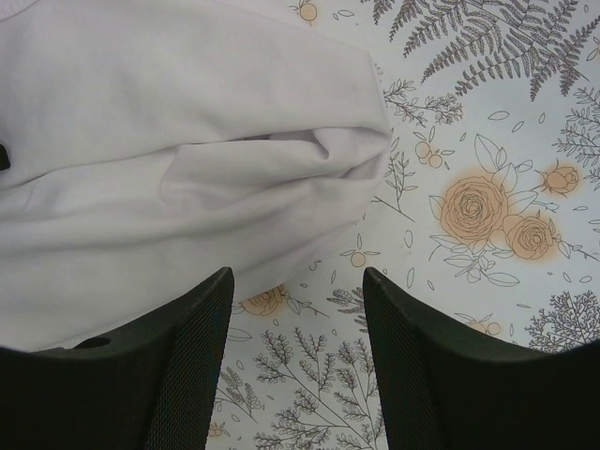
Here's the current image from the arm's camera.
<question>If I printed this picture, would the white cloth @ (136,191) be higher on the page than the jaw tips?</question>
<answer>Yes</answer>
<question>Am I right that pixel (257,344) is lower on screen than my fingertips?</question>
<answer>Yes</answer>
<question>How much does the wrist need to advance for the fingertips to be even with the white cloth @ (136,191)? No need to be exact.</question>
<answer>57 mm</answer>
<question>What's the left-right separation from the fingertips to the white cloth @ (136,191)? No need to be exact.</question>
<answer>Left: 85 mm</answer>
